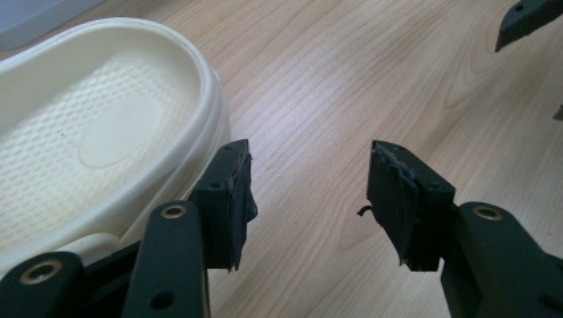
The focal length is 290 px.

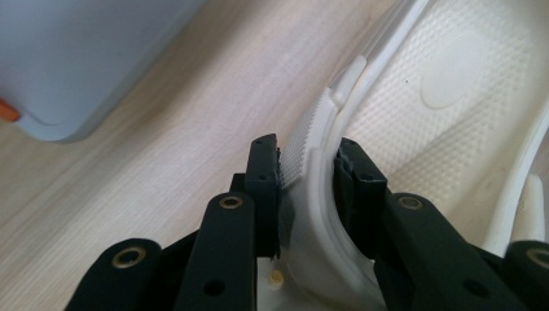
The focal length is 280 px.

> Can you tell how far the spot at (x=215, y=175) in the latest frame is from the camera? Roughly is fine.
Approximately 18 cm
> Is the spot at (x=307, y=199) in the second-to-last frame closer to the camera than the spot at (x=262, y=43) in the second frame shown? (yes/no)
Yes
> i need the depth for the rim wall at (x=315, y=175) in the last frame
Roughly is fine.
Approximately 9 cm
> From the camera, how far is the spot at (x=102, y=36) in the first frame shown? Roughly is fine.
Approximately 13 cm
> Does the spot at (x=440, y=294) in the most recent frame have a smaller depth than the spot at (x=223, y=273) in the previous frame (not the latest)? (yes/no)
Yes
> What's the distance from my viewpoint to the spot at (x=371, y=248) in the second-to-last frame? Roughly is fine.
Approximately 16 cm
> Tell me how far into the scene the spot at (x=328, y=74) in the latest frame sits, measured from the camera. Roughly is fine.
Approximately 20 cm
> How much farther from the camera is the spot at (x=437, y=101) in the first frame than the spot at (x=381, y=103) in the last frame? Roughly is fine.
5 cm
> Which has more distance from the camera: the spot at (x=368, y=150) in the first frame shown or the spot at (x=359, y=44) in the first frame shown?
The spot at (x=359, y=44) in the first frame shown
